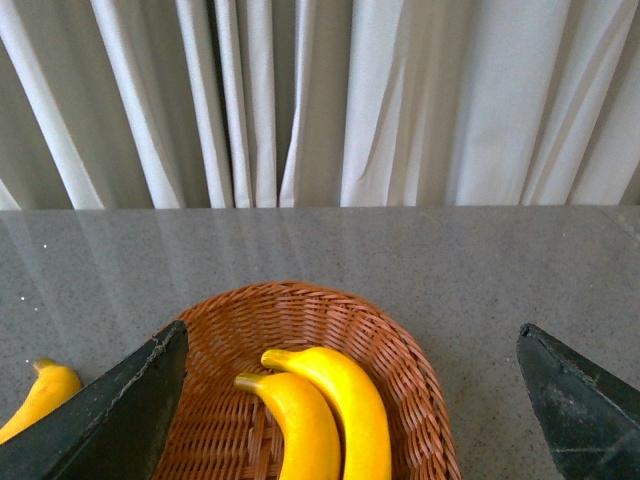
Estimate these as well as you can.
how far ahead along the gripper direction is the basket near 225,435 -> 12.1 centimeters
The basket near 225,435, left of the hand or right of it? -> left
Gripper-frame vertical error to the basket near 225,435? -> down: 22.1 centimeters
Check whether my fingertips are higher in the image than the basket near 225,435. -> yes
